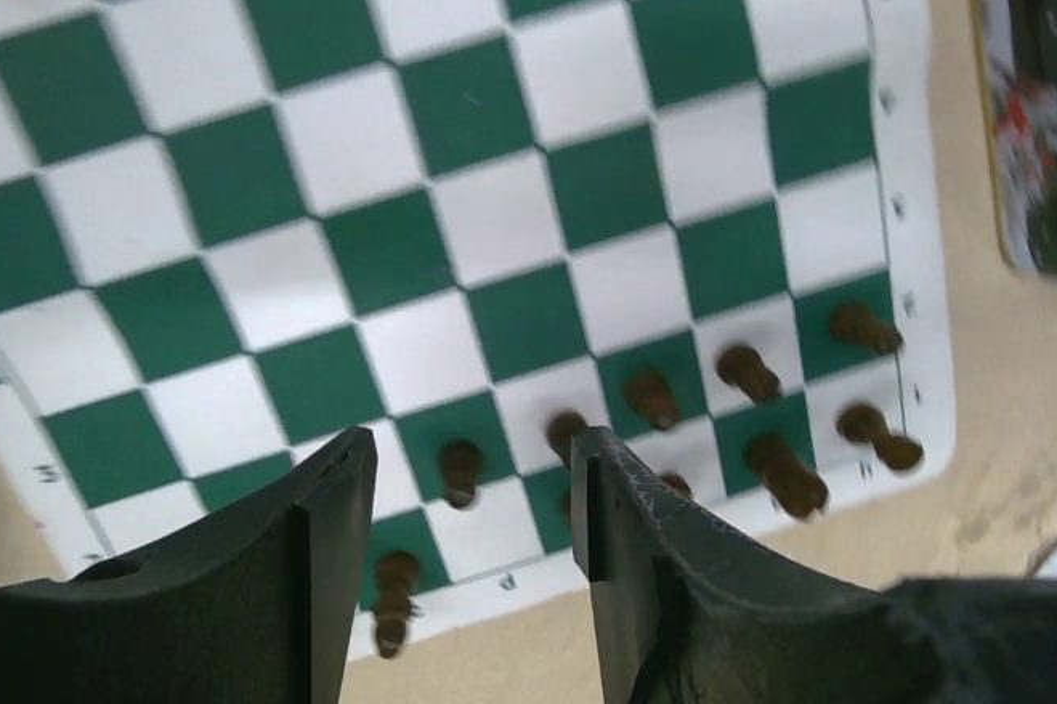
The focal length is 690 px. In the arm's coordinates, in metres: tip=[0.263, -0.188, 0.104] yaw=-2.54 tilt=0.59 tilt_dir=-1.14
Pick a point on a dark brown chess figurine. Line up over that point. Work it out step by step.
Dark brown chess figurine: at (860, 424)
Going straight down, the gripper lands at: (464, 333)
Gap right in the picture ≈ 0.145 m
Gap up in the picture ≈ -0.036 m
Picture right, in the arm's axes = (cos(yaw), sin(yaw)) = (cos(-2.54), sin(-2.54)) = (-0.824, -0.566)
Picture up, in the arm's axes = (-sin(yaw), cos(yaw)) = (0.566, -0.824)
Move = gap right * picture right + gap up * picture up = 0.145 * (-0.824, -0.566) + (-0.036) * (0.566, -0.824) = (-0.140, -0.052) m
Goal = tip + move = (0.263, -0.188) + (-0.140, -0.052) = (0.123, -0.240) m
Length of the move = sqrt((-0.140)^2 + (-0.052)^2) = 0.149 m
Lined up to begin with (within 0.02 m)? 0.149 >= 0.02, so no
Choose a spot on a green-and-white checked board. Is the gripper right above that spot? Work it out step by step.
Green-and-white checked board: at (289, 186)
Going straight down, the gripper lands at: (464, 333)
Gap right in the picture ≈ -0.054 m
Gap up in the picture ≈ 0.049 m
Picture right, in the arm's axes = (cos(yaw), sin(yaw)) = (cos(-2.54), sin(-2.54)) = (-0.824, -0.566)
Picture up, in the arm's axes = (-sin(yaw), cos(yaw)) = (0.566, -0.824)
Move = gap right * picture right + gap up * picture up = -0.054 * (-0.824, -0.566) + 0.049 * (0.566, -0.824) = (0.072, -0.010) m
Goal = tip + move = (0.263, -0.188) + (0.072, -0.010) = (0.335, -0.198) m
Length of the move = sqrt(0.072^2 + (-0.010)^2) = 0.073 m
Lined up (within 0.02 m)? 0.073 >= 0.02, so no
